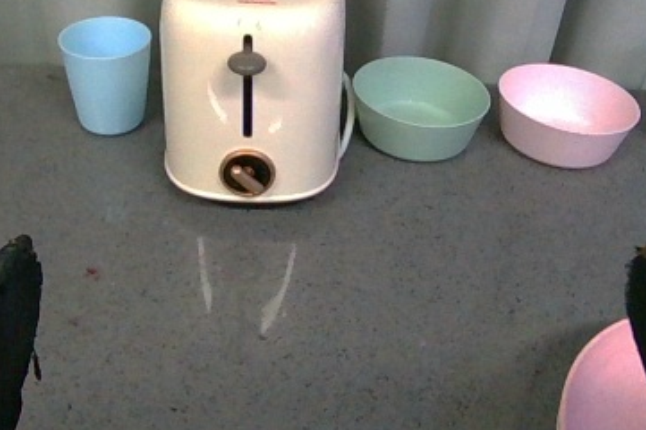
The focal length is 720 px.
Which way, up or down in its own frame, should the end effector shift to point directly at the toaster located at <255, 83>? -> Move the gripper down.
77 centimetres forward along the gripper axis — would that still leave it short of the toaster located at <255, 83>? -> no
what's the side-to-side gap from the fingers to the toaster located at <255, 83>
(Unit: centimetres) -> Just about 1.7 centimetres to the left.
